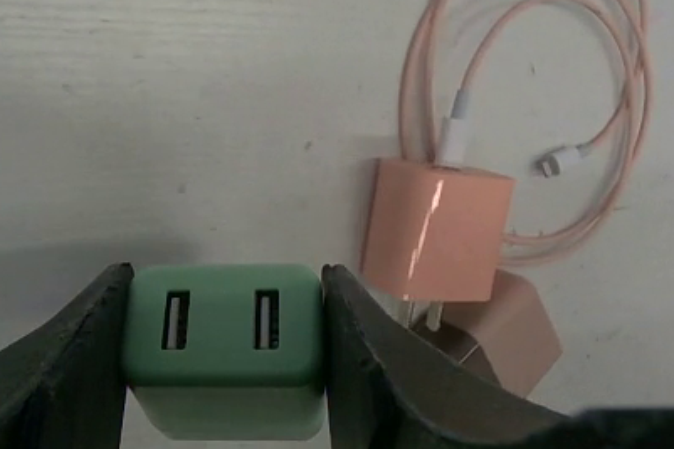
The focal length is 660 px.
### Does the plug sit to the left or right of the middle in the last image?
left

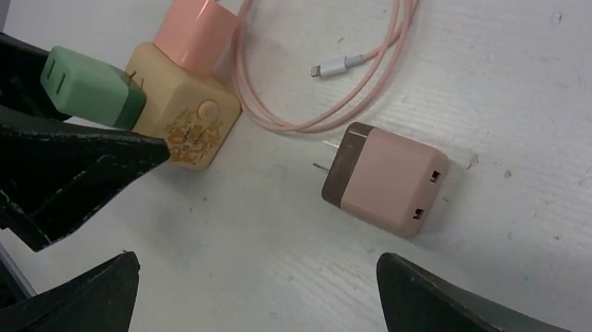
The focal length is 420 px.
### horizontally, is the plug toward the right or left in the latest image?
right

